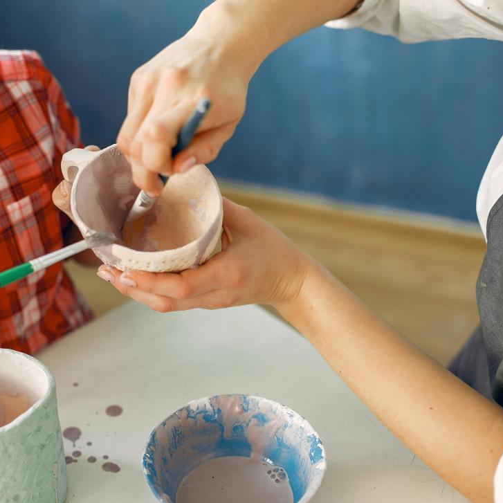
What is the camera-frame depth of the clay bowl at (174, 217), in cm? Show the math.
Opposite edges: (66, 211), (222, 210)
Real size parallel to the image plane ≈ 16.4 cm
Apparent size = √((222 − 66)² + (211 − 210)²) = 156 px
Focal length ≈ 660 px
Depth = focal length × real size / apparent size = 660 × 16.4 / 156 = 69.4 cm
